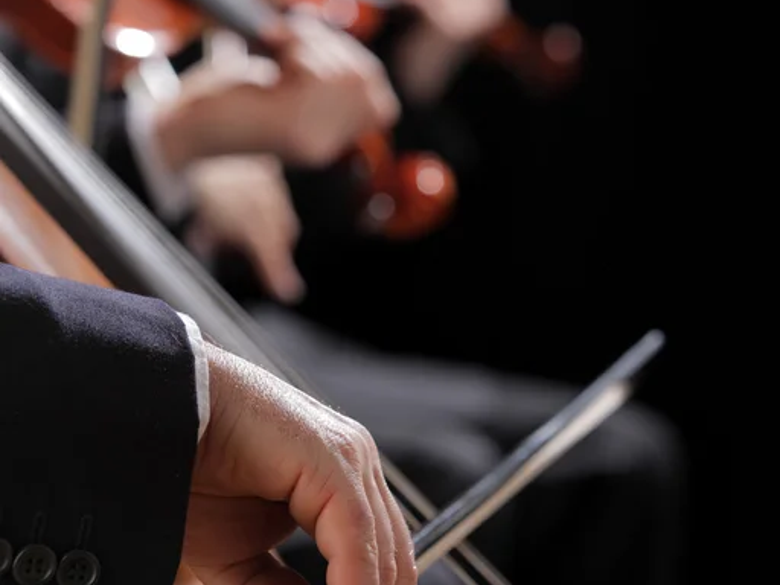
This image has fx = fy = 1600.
Input: How far away from the viewer does the white shirt cuff at (x=153, y=159) sit in centimetres?
Output: I'd estimate 86.8 centimetres.
